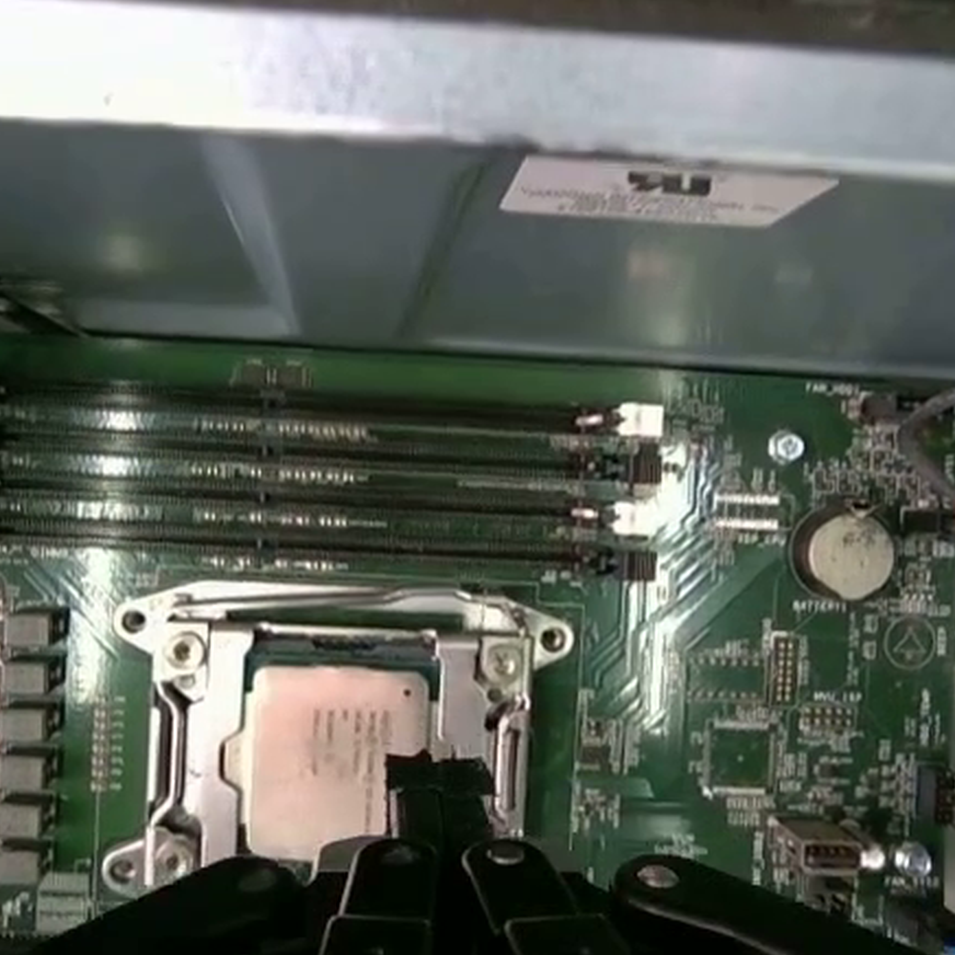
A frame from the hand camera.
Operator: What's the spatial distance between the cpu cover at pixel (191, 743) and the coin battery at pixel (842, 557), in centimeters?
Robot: 15.1 centimeters
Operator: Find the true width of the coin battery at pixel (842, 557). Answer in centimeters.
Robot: 2.3 centimeters
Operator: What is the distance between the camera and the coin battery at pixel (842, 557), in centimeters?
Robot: 19.4 centimeters
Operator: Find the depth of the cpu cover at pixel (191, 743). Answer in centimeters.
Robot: 18.8 centimeters
